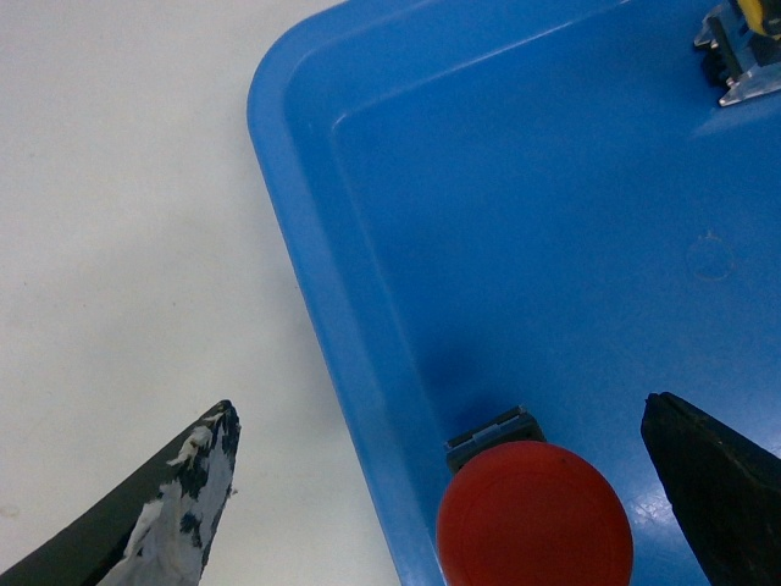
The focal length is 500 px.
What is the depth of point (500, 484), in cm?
9.4
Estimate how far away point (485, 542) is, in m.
0.09
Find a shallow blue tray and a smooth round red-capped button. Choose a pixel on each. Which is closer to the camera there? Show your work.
Shallow blue tray: pixel (527, 213), depth ≈ 19.0 cm
Smooth round red-capped button: pixel (530, 515), depth ≈ 9.1 cm
Comparison: 9.1 < 19.0
Answer: smooth round red-capped button
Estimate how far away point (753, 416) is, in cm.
16.8
